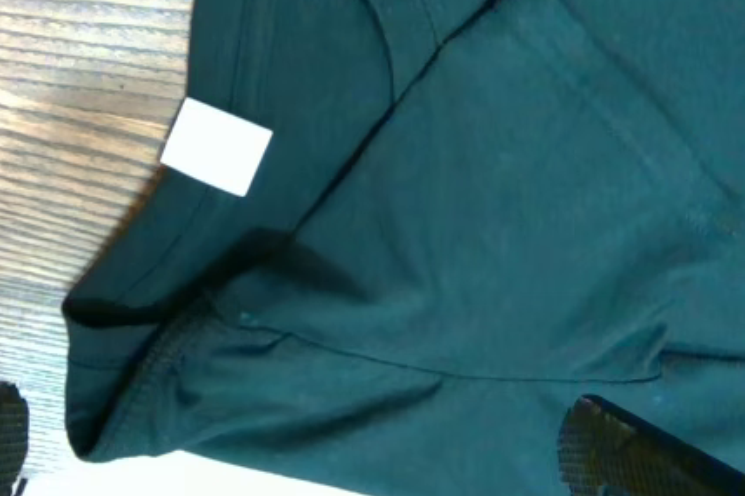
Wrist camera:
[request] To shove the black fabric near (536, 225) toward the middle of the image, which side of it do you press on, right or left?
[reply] Right
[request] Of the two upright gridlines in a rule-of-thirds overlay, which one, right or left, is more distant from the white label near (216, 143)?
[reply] Right
